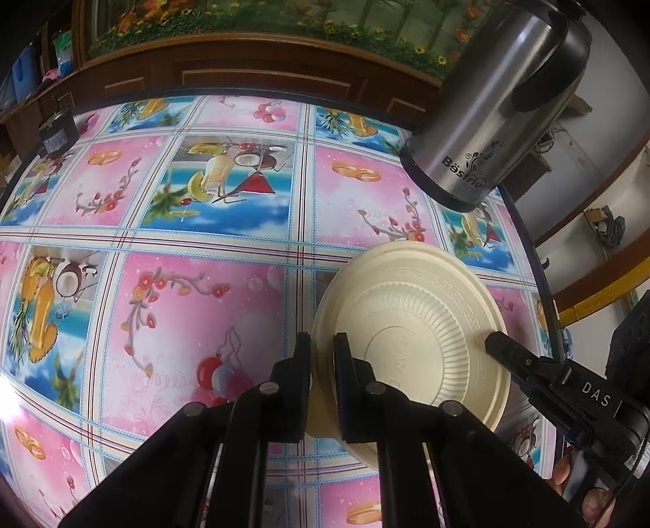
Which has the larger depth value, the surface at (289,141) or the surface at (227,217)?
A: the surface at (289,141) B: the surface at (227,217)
A: the surface at (289,141)
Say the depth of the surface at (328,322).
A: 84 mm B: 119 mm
B: 119 mm
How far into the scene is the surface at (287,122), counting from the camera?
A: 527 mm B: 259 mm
B: 259 mm
